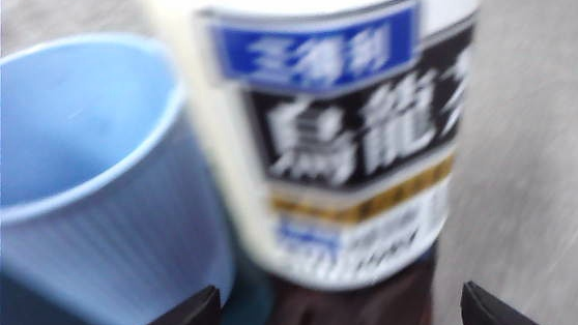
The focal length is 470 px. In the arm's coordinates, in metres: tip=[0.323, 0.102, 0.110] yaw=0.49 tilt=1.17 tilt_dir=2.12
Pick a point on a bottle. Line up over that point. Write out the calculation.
Bottle: at (352, 127)
Spot straight below the gripper: (346, 312)
Gap right in the picture ≈ 0.008 m
Gap up in the picture ≈ -0.008 m, after correcting for the viewing angle (in raw pixels, the point is above the landing spot)
Picture right, in the arm's axes = (cos(yaw), sin(yaw)) = (cos(0.49), sin(0.49)) = (0.882, 0.471)
Picture up, in the arm's axes = (-sin(yaw), cos(yaw)) = (-0.471, 0.882)
Move = gap right × picture right + gap up × picture up = 0.008 × (0.882, 0.471) + (-0.008) × (-0.471, 0.882) = (0.011, -0.003) m
Goal = tip + move = (0.323, 0.102) + (0.011, -0.003) = (0.334, 0.099) m
Length of the move = √(0.011² + (-0.003)²) = 0.011 m
Lined up before the move (within 0.02 m)? 0.011 < 0.02, so yes
